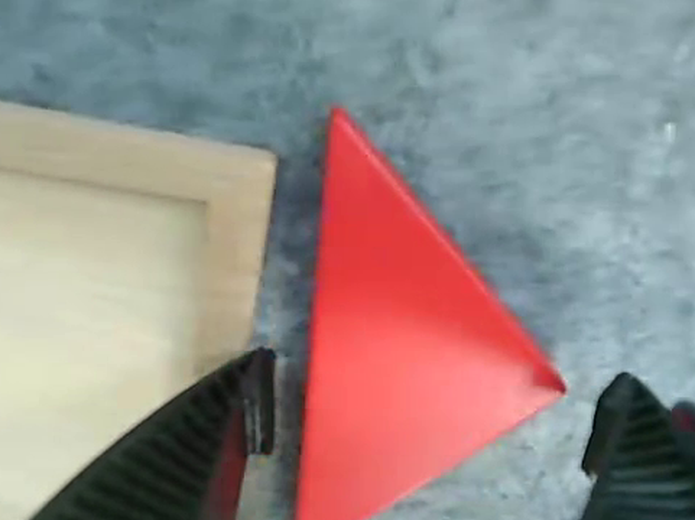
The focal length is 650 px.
Operator: I need to know which of point (x=181, y=509) and point (x=81, y=428) is farther from the camera.
Robot: point (x=81, y=428)
Operator: Depth to the red triangle near (x=403, y=335), please. Report lengths in centimetres.
Robot: 11.5
Operator: Estimate the camera's range to point (x=28, y=357). Report lengths in centimetres.
Robot: 12.9
Operator: How far away from the viewer does point (x=187, y=65) sit in centimetres?
Robot: 11.1
Operator: Does point (x=334, y=488) fall at a range of less than 20cm from the camera? (yes/no)
Robot: Yes.
Operator: What distance is point (x=429, y=233) from the camera at in centimetres?
Robot: 10.9
Operator: What's the camera's distance to point (x=643, y=200) in centimetres?
Robot: 12.1
